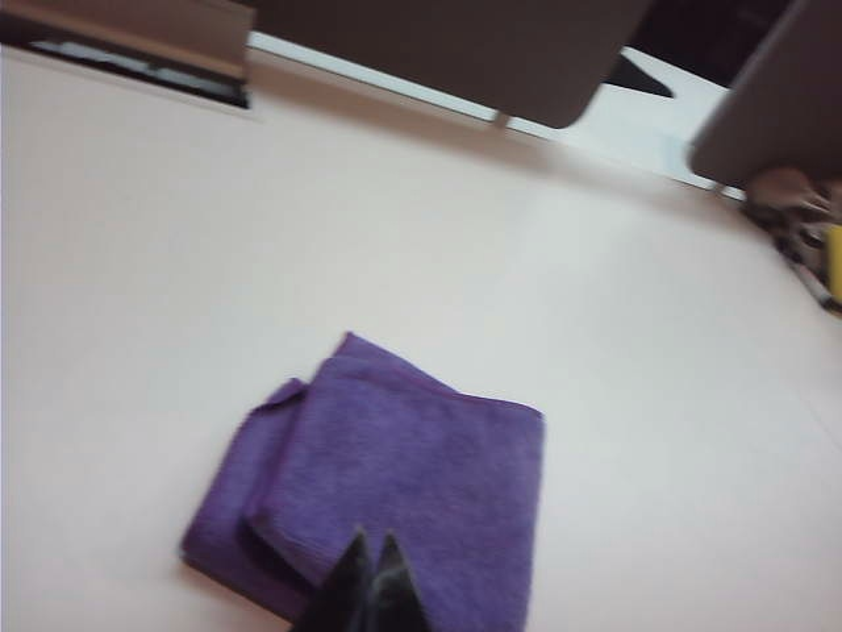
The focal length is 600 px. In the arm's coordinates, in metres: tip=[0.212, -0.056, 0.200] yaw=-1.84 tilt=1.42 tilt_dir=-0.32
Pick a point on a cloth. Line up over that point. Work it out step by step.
Cloth: at (395, 479)
Going straight down, the gripper lands: below the image
Error right in the image ≈ 0.049 m
Error up in the image ≈ 0.139 m
Image right, in the arm's axes = (cos(yaw), sin(yaw)) = (cos(-1.84), sin(-1.84)) = (-0.266, -0.964)
Image up, in the arm's axes = (-sin(yaw), cos(yaw)) = (0.964, -0.266)
Move = error right × image right + error up × image up = 0.049 × (-0.266, -0.964) + 0.139 × (0.964, -0.266) = (0.121, -0.084) m
Target = tip + move = (0.212, -0.056) + (0.121, -0.084) = (0.333, -0.140) m
Distance to move = √(0.121² + (-0.084)²) = 0.147 m
Lined up before moving (within 0.02 m)? 0.147 ≥ 0.02, so no
